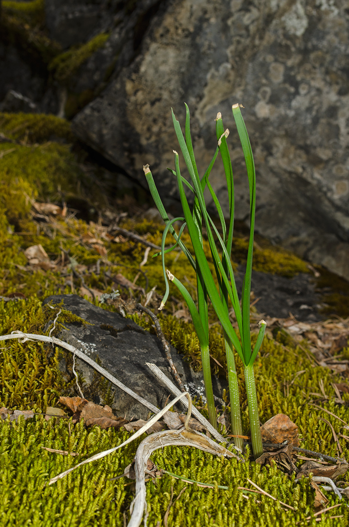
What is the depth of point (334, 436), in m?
0.77
